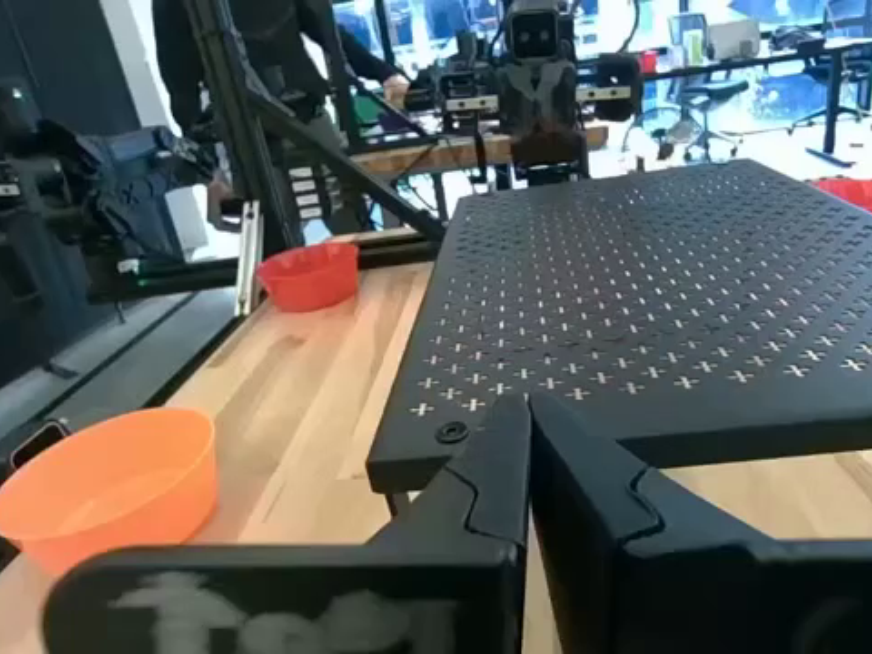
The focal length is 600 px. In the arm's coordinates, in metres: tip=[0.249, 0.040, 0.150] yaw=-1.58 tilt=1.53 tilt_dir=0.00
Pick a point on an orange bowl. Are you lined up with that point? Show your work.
Orange bowl: pixel (115, 491)
Spot straight below the gripper: (564, 560)
Offset right in the image ≈ -0.287 m
Offset up in the image ≈ 0.220 m
Image right, in the arm's axes = (cos(yaw), sin(yaw)) = (cos(-1.58), sin(-1.58)) = (-0.009, -1.000)
Image up, in the arm's axes = (-sin(yaw), cos(yaw)) = (1.000, -0.009)
Move = offset right × image right + offset up × image up = -0.287 × (-0.009, -1.000) + 0.220 × (1.000, -0.009) = (0.223, 0.285) m
Target = tip + move = (0.249, 0.040) + (0.223, 0.285) = (0.472, 0.325) m
Length of the move = √(0.223² + 0.285²) = 0.362 m
Lined up (within 0.02 m)? 0.362 ≥ 0.02, so no
